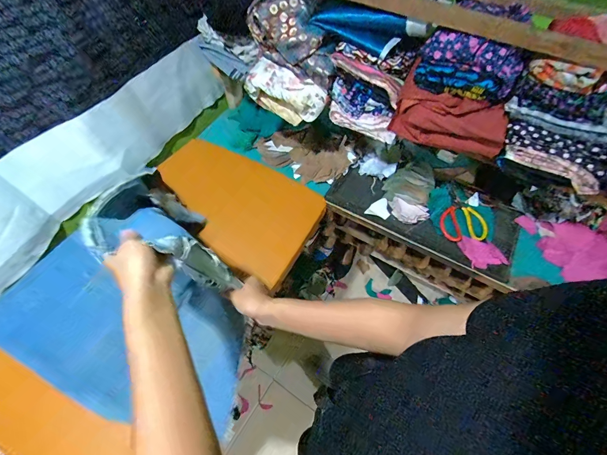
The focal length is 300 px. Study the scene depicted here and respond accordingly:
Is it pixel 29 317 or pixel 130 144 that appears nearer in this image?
pixel 29 317

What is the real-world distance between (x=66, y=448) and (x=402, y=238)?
0.843 m

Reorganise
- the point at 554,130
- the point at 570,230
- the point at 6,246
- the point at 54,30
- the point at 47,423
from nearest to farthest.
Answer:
the point at 47,423 < the point at 554,130 < the point at 54,30 < the point at 6,246 < the point at 570,230

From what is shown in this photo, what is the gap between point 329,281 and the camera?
1.435 m

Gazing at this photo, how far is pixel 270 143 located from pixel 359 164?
0.299 meters

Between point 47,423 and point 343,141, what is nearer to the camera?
point 47,423

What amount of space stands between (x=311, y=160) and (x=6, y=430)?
35.73 inches

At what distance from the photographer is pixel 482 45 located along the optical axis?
20.69 inches

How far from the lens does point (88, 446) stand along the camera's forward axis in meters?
0.511

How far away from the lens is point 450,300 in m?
1.374

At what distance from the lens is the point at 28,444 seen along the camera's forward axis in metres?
0.492

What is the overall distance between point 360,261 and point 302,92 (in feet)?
2.906

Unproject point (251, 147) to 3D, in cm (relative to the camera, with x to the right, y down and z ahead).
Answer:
(-18.1, -27.9, 104.4)

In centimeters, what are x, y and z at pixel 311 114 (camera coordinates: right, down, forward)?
(2.1, -28.1, 74.5)

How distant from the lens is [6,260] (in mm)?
750

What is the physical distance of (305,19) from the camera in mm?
654

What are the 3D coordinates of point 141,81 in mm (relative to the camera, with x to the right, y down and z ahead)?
(-467, -421, 866)

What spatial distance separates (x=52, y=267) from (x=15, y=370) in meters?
0.247

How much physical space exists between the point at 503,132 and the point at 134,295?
2.242 ft

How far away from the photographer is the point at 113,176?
93.7cm

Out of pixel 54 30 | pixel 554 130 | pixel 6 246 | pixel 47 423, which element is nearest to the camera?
pixel 47 423

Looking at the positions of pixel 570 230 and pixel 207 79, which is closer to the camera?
pixel 570 230

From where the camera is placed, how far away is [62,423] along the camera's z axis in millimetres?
520
